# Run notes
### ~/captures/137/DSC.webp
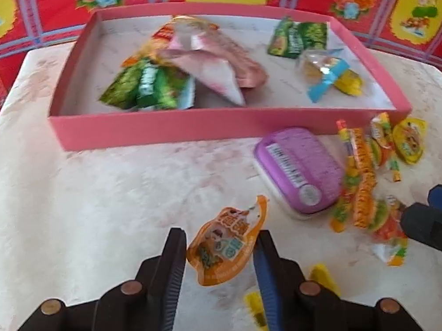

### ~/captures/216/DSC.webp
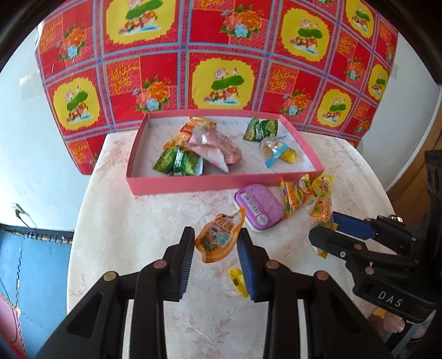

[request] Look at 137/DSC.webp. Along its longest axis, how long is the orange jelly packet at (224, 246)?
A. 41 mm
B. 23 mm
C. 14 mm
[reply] A
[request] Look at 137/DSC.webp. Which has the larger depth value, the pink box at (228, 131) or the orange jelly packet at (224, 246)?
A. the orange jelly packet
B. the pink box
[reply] B
